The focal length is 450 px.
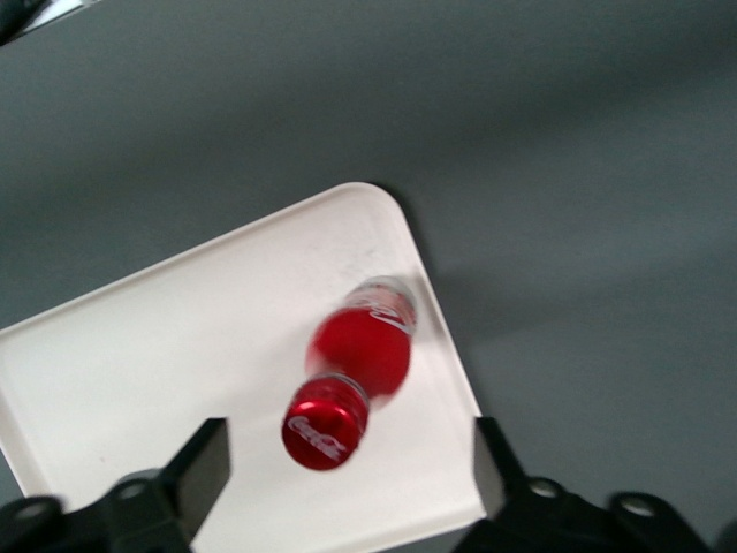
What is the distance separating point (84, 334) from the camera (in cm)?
34.9

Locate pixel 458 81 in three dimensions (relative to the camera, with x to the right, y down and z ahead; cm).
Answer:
(5.7, -13.2, 29.7)

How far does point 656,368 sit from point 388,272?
0.654ft

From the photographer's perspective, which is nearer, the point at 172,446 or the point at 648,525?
the point at 648,525

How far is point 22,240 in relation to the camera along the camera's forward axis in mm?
343

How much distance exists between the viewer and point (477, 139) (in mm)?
301

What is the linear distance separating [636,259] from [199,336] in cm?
32.0

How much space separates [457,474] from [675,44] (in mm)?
328

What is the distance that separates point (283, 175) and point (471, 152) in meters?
0.132

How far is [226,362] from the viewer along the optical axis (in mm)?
340

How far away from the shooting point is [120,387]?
0.351 metres

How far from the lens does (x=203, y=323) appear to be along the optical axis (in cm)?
33.7

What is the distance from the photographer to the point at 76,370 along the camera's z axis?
13.92 inches

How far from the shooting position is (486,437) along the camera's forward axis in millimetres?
124

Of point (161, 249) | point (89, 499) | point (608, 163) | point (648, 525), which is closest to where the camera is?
point (648, 525)

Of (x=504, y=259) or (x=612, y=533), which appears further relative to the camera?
(x=504, y=259)

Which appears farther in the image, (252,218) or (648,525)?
(252,218)

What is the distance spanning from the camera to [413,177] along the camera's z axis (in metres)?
0.308

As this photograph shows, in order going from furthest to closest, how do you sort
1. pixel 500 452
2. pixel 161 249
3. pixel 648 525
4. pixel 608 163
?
pixel 161 249 > pixel 608 163 > pixel 500 452 > pixel 648 525

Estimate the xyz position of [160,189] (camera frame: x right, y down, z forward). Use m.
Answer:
(-0.158, -0.065, 0.327)

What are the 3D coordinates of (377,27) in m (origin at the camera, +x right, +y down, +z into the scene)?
(0.002, -0.169, 0.298)

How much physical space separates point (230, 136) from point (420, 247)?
0.516 feet

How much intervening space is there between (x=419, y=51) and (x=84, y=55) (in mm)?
243
